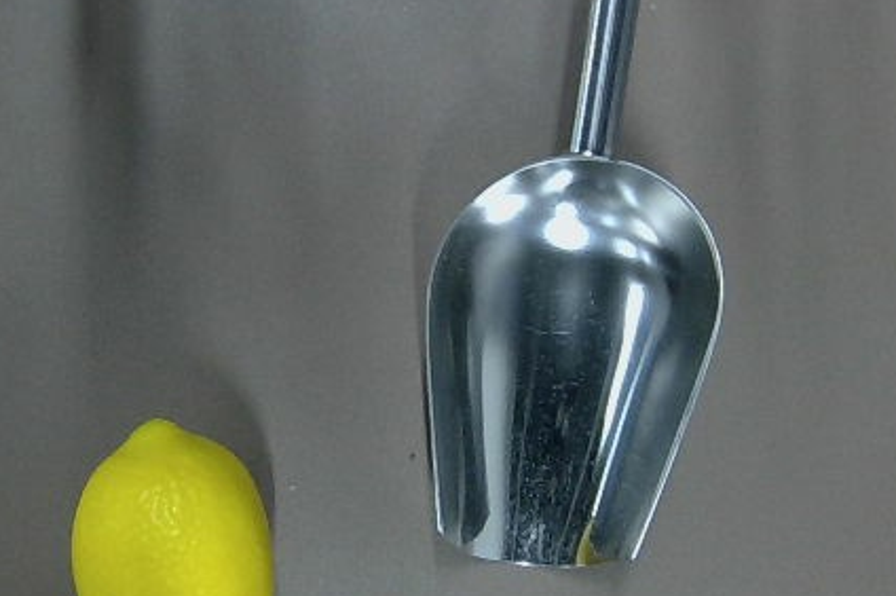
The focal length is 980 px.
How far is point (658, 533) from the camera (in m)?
0.356
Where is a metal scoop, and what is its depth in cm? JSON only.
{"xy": [575, 292], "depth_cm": 32.7}
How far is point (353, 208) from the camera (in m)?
0.362
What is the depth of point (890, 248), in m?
0.361
